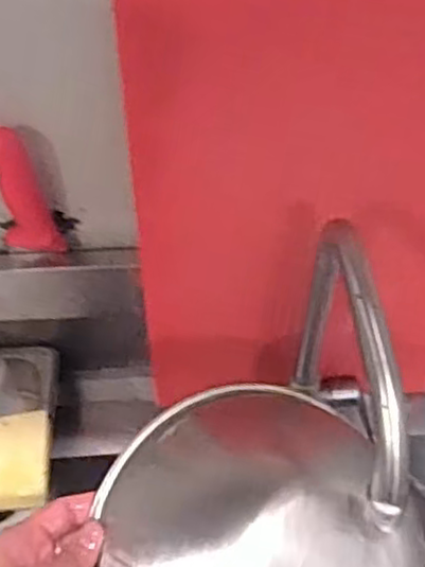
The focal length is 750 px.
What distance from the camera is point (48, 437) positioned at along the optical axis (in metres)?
0.588

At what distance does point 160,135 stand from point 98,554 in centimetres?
26.7

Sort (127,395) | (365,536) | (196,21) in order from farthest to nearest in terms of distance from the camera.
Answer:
(127,395)
(196,21)
(365,536)

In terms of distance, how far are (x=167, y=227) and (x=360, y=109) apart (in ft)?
0.535

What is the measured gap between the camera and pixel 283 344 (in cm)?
63.7

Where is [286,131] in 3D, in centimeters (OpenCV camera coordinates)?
(5.2, -10.7, 52.9)

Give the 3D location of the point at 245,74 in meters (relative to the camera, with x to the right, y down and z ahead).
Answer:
(0.022, -0.138, 0.499)

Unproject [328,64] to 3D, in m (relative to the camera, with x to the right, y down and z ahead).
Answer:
(0.077, -0.147, 0.501)

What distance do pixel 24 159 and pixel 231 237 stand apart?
0.518 feet

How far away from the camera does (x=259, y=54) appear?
49.3 centimetres

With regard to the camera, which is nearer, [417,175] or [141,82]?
[141,82]

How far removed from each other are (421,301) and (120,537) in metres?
0.317

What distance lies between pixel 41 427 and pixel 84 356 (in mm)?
183

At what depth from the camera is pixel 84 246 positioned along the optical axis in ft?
2.116

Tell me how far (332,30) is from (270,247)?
6.67 inches

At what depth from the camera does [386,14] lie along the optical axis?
0.478 m

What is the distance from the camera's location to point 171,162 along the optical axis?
52.7 cm

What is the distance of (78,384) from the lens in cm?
74.5

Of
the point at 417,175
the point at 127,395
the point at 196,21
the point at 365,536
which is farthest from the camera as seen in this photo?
the point at 127,395

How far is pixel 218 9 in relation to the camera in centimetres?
46.6

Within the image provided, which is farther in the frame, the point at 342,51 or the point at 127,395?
the point at 127,395

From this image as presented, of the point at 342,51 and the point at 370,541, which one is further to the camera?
the point at 342,51

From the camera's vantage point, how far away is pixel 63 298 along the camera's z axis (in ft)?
2.151
